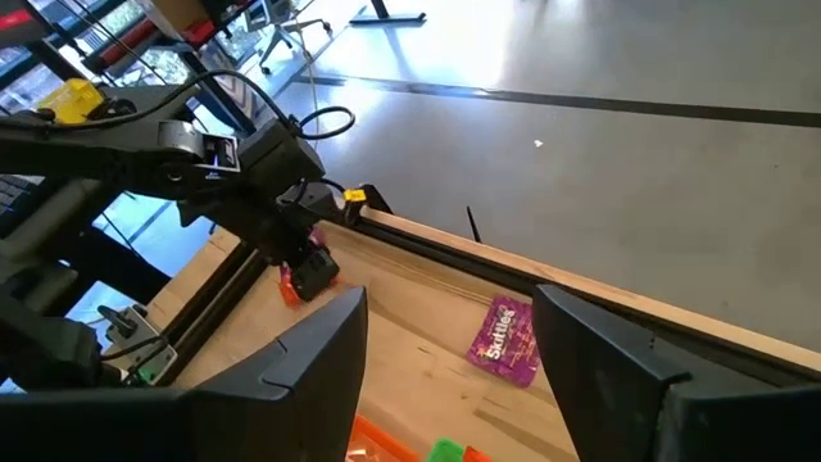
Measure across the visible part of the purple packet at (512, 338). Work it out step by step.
True span ≈ 8.2 cm
Endpoints: (496, 373), (528, 305)
Apparent span = √((528 - 496)² + (373 - 305)²) = 75 px
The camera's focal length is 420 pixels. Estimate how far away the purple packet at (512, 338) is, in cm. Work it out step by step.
Distance = focal length · true span / apparent span = 420 · 8.2 / 75 = 45.9 cm
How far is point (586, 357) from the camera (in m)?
0.08
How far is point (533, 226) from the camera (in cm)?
159.7
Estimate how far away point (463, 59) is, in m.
2.50
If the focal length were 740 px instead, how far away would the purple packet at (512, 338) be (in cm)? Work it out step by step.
Distance = focal length · true span / apparent span = 740 · 8.2 / 75 = 80.9 cm
